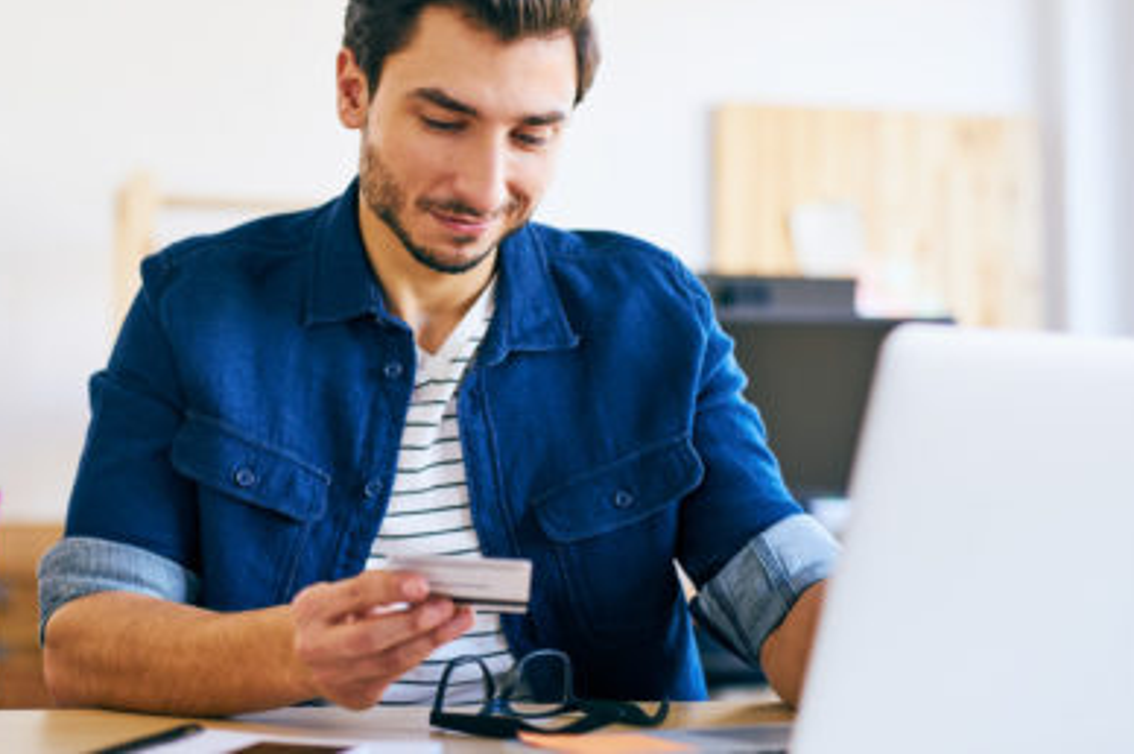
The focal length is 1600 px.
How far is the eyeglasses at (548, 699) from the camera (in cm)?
117.9
